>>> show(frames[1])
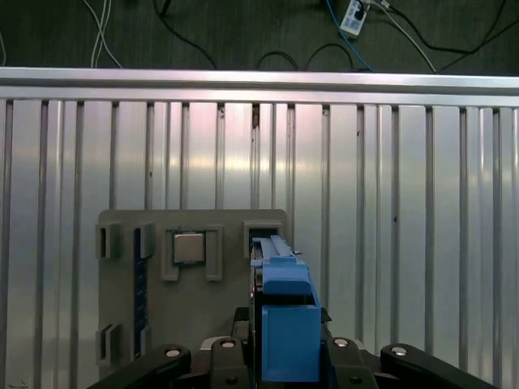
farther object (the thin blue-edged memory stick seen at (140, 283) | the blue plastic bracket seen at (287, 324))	thin blue-edged memory stick
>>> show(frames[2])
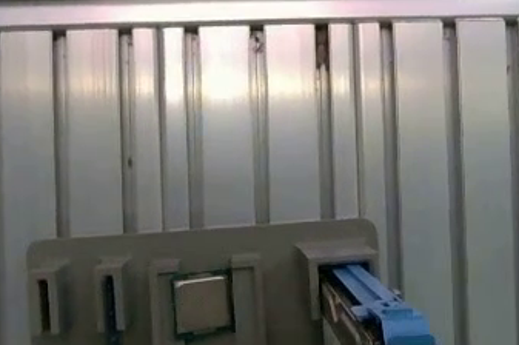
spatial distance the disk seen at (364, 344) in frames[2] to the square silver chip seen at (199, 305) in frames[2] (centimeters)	14.4
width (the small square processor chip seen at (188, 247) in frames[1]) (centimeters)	3.1
